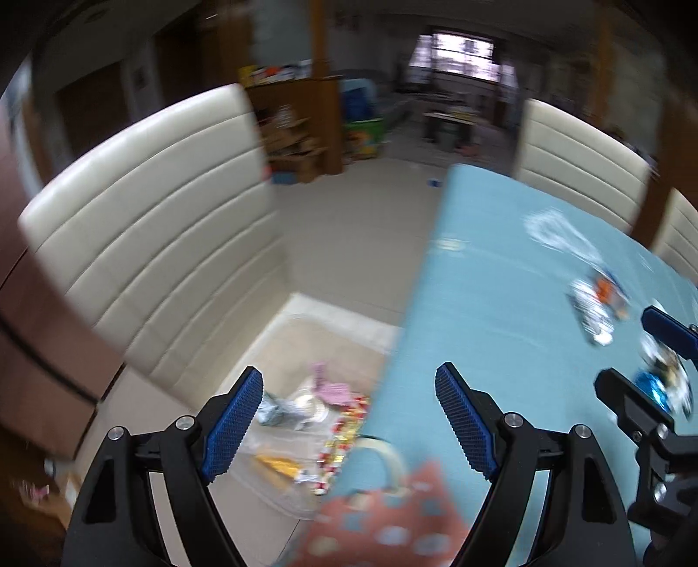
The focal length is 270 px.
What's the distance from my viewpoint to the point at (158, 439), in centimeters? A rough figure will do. around 6cm
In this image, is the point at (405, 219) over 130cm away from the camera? yes
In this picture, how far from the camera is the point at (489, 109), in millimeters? around 3979mm
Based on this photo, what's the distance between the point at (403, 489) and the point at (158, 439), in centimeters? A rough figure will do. around 16cm
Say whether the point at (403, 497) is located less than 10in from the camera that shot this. yes
